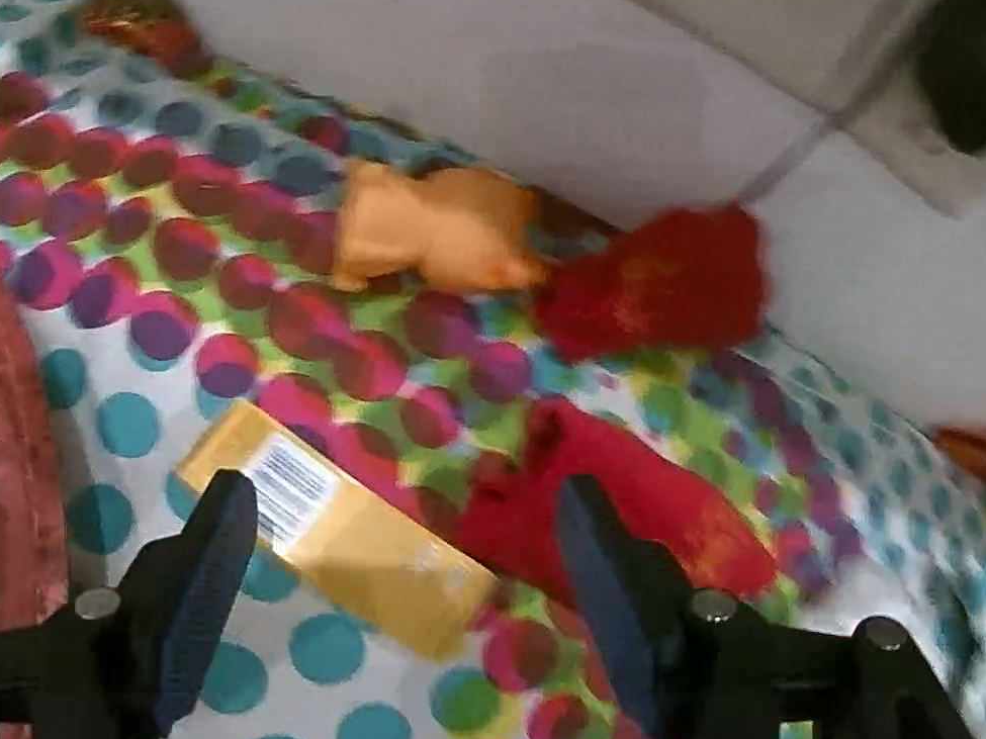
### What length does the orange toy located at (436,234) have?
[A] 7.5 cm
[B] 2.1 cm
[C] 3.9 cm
A

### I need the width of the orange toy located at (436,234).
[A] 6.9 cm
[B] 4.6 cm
B

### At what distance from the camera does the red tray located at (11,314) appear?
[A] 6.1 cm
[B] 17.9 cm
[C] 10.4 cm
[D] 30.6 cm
B

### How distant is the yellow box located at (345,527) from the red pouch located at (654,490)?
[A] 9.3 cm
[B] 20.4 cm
A

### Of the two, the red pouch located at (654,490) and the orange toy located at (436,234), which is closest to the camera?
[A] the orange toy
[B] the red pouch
B

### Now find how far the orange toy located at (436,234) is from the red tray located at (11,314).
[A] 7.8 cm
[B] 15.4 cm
B

